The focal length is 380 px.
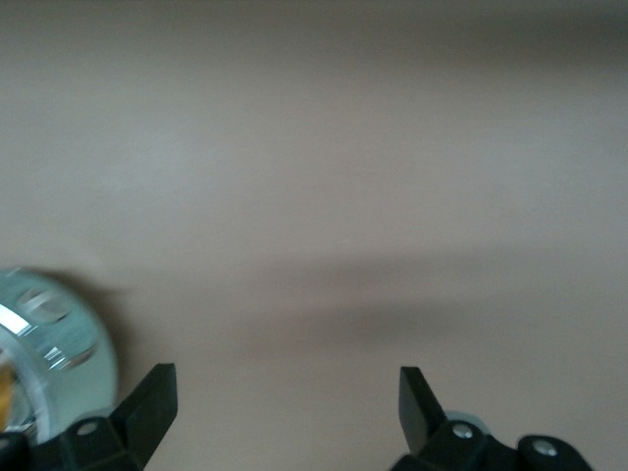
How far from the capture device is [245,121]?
44.2 centimetres

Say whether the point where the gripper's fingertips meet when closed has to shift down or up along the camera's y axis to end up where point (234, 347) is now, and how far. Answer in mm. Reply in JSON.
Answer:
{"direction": "down", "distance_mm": 74}

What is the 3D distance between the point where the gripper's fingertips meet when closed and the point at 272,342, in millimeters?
310

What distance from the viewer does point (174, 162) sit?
0.438 meters

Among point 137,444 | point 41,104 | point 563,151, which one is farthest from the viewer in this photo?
point 563,151

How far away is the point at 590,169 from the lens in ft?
1.595

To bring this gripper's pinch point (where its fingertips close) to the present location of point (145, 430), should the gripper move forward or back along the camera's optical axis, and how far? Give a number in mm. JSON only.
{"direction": "back", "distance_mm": 41}

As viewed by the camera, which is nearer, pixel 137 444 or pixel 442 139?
pixel 137 444

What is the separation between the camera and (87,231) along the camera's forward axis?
1.423ft

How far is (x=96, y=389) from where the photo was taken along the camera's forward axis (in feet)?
1.240

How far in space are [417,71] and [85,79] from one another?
38.4 cm

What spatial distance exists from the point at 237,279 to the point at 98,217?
0.572ft

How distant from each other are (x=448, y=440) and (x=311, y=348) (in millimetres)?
379

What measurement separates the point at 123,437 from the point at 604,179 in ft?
1.935

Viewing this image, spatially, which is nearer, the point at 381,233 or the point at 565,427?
the point at 381,233

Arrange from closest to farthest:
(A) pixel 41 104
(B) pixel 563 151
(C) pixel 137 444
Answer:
(C) pixel 137 444 → (A) pixel 41 104 → (B) pixel 563 151

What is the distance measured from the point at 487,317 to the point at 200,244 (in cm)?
37.1

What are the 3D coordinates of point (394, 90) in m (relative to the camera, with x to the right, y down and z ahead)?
(0.094, -0.176, 0.456)

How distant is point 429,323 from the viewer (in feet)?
1.574

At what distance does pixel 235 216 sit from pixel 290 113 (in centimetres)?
13.7

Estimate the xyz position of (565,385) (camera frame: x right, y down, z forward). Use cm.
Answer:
(33.4, 19.9, 50.4)

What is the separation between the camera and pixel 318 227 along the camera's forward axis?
45.8 centimetres

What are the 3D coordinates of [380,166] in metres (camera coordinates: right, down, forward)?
(0.077, -0.086, 0.460)

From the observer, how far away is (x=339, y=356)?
18.57 inches

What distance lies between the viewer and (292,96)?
0.445 m

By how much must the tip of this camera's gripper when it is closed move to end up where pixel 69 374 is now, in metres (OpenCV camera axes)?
(-0.214, 0.065, 0.178)

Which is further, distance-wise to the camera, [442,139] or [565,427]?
[565,427]
